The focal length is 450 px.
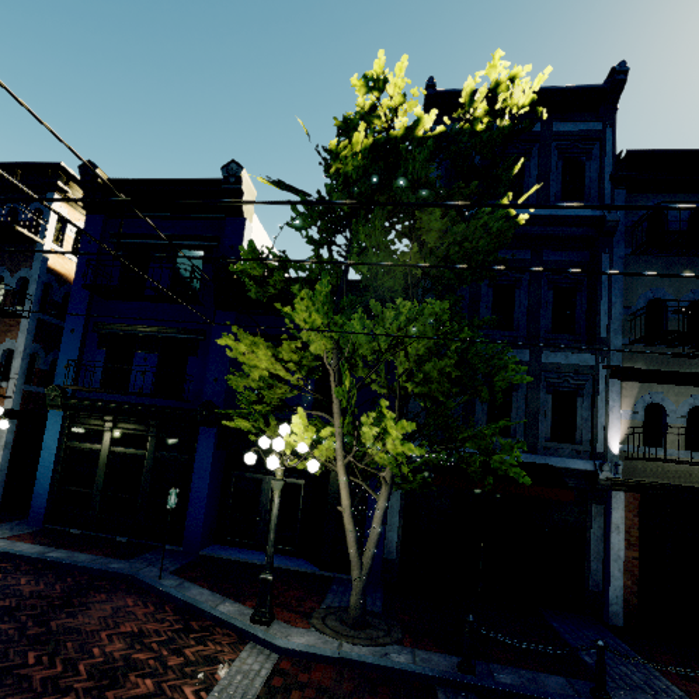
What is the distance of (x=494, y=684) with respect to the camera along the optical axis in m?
6.82

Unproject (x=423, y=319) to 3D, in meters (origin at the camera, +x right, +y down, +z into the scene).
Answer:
(1.27, -0.51, 8.18)

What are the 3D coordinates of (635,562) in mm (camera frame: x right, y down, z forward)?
(6834, 5165, 11033)

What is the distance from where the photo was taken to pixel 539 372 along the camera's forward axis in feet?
40.5

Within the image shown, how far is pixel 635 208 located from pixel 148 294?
1386 centimetres

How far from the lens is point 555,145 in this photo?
550 inches

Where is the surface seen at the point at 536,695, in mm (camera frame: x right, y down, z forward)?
(2819, 5259, 6663)

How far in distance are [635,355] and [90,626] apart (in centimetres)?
1385

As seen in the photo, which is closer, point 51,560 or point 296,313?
point 296,313

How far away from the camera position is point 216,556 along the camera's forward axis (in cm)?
1178

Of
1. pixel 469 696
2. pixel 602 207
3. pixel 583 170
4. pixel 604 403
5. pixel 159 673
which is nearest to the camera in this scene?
pixel 602 207

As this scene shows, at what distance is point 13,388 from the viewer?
540 inches

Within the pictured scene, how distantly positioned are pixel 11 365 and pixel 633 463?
18548 millimetres

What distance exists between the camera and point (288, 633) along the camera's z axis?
298 inches

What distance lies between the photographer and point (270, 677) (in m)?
6.30

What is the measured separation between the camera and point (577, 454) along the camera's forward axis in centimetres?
1195

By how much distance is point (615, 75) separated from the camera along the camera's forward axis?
13360 mm

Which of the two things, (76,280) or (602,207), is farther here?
(76,280)

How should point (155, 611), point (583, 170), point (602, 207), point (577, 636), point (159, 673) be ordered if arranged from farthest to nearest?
point (583, 170)
point (577, 636)
point (155, 611)
point (159, 673)
point (602, 207)

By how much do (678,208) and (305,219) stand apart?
27.4ft

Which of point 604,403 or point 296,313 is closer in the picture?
point 296,313

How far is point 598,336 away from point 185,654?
39.3 feet

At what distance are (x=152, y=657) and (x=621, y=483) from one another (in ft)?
35.7
